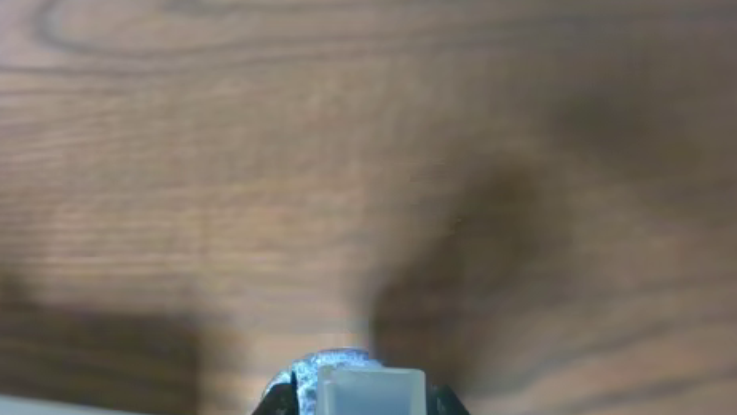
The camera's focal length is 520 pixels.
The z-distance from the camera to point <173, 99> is 308 mm.
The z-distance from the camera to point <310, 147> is 283 mm.
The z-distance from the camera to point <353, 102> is 281 mm.
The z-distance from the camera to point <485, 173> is 259 mm.
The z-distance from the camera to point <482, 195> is 258 mm.
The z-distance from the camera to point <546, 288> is 244 mm.
